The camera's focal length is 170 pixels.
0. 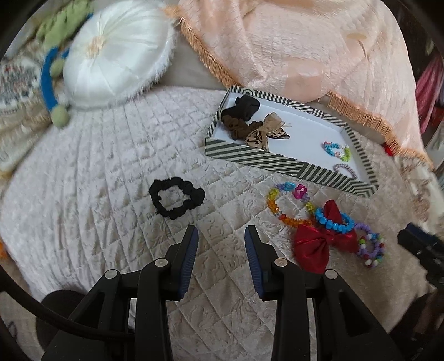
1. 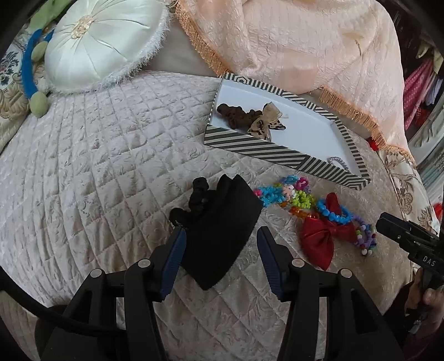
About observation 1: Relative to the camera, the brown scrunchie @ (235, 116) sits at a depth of 25.7cm.
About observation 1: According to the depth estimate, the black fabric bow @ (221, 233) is 13.9cm from the camera.
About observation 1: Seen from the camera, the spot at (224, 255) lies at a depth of 13.4cm.
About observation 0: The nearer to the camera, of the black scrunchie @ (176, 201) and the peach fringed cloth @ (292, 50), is the black scrunchie.
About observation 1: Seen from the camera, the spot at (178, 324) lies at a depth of 11.3cm.
